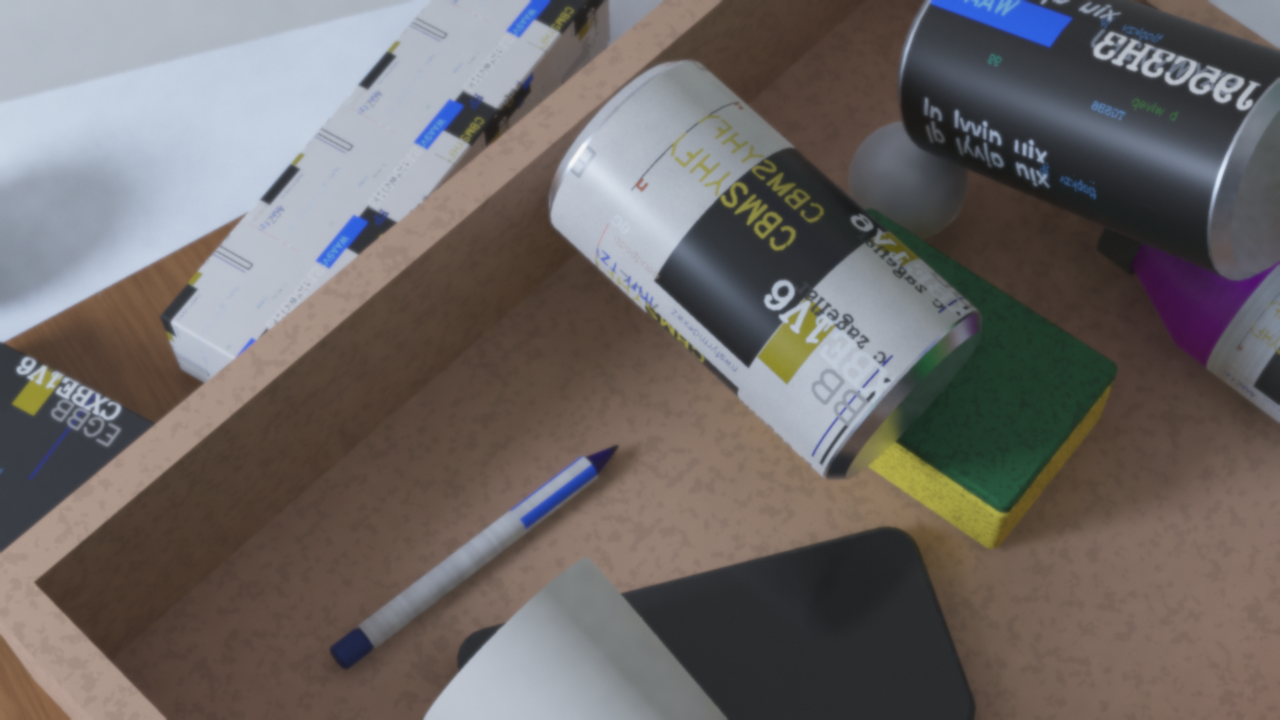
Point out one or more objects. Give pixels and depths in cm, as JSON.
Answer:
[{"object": "pen", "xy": [469, 559], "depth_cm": 66.7}, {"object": "ball", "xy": [906, 182], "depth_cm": 70.0}]

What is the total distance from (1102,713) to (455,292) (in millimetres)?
237

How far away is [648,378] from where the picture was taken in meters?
0.706

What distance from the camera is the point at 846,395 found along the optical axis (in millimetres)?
600

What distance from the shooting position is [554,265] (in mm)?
723

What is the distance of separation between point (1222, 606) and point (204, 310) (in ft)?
1.088

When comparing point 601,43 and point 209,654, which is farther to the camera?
point 601,43

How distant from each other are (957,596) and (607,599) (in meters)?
0.129

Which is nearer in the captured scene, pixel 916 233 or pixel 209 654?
pixel 209 654

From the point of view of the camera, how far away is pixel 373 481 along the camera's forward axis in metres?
0.690

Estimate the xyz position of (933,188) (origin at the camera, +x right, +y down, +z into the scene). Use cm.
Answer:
(9.6, -5.6, 70.1)

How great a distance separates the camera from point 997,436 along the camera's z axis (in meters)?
0.657

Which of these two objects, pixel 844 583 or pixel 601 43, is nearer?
pixel 844 583

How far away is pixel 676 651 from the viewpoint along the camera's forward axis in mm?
651

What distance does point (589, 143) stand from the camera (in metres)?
0.622

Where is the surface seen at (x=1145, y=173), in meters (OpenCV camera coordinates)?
(0.144, -0.053, 0.614)

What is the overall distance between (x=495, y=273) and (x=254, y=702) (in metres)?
0.155

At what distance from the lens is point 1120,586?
66.9 centimetres
